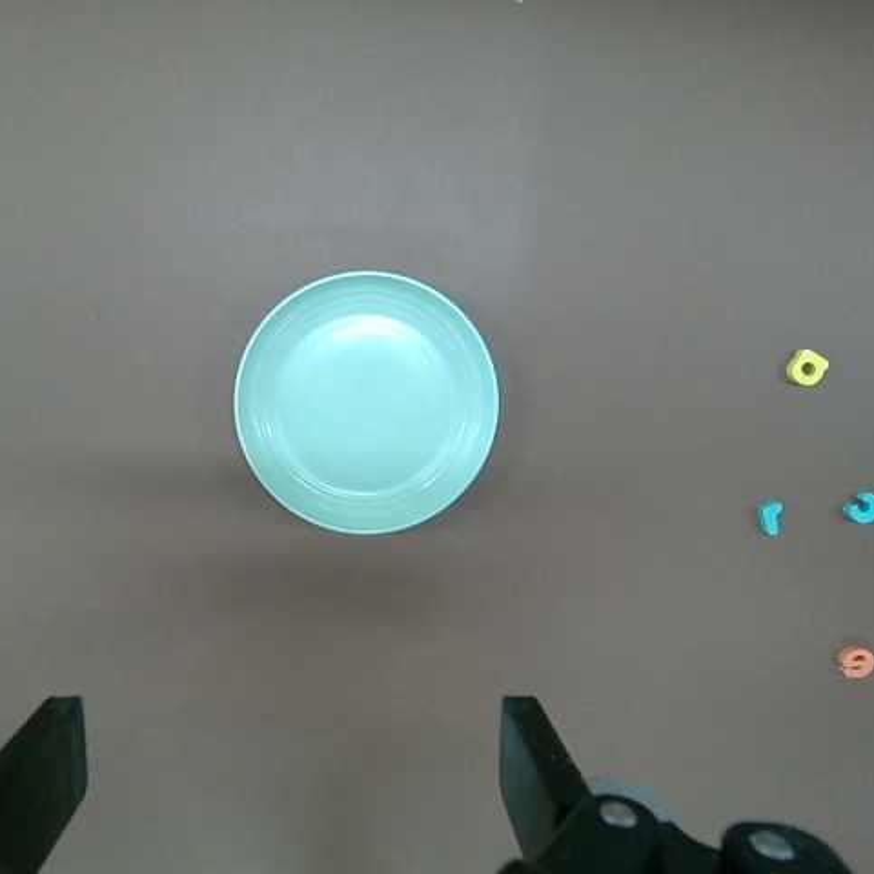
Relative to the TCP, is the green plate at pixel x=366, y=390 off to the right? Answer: Yep.
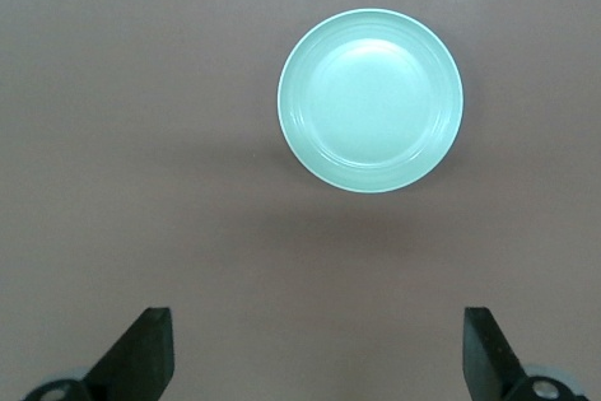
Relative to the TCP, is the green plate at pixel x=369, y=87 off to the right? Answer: Yep.
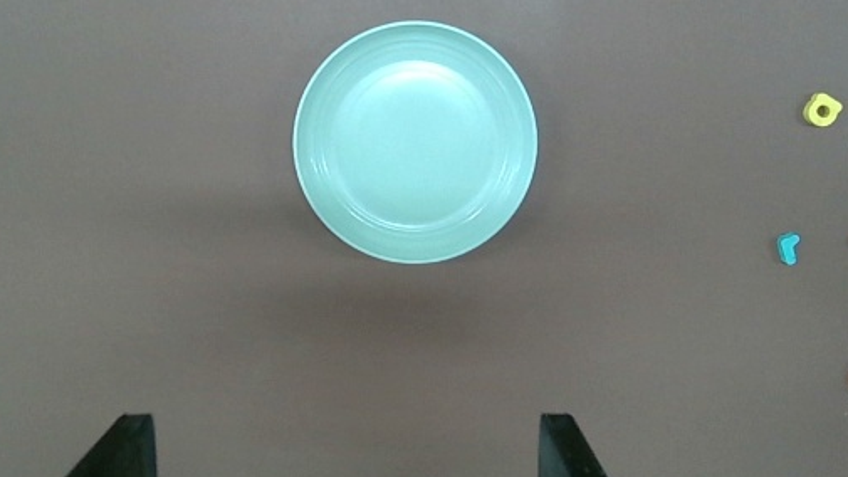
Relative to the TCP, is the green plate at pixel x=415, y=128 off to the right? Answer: Yep.
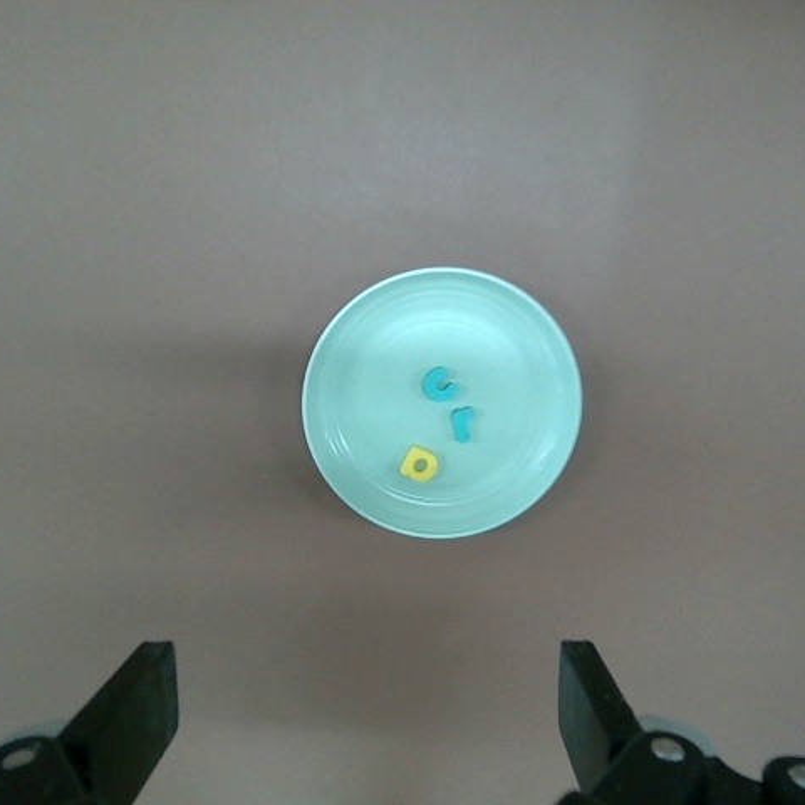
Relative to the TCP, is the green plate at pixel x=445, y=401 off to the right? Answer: Yep.
